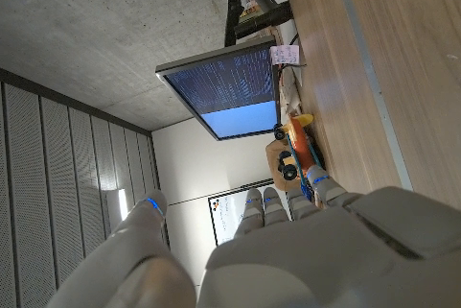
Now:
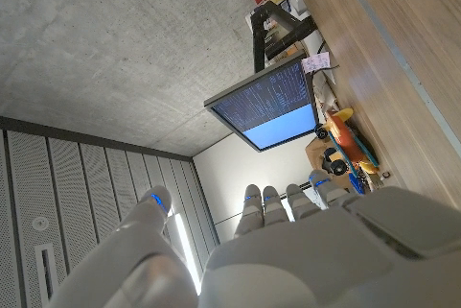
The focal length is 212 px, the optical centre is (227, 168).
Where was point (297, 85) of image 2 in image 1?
[263, 76]
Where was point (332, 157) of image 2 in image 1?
[285, 161]
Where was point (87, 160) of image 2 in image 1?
[12, 106]
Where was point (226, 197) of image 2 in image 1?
[182, 181]
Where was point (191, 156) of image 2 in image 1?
[150, 131]
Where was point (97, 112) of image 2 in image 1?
[31, 50]
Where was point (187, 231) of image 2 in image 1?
[131, 209]
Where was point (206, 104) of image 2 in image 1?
[159, 69]
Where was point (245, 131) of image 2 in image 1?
[204, 115]
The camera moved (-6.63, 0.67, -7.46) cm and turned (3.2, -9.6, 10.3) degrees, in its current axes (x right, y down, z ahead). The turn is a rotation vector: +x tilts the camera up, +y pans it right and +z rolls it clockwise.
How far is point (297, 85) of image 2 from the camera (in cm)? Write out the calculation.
Same point in image 1: (263, 76)
Lens distortion: small, but non-square pixels can throw off triangulation
Depth ~ 77.3 cm
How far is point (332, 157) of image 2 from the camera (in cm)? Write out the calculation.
Same point in image 1: (285, 161)
Lens distortion: small
Without the rotation = (285, 161) rotated by (-3.2, 9.6, -10.3) degrees = (324, 159)
Disparity in x = 324 - 332 = -8 px, too small to triangulate
Depth ~ 94.7 cm
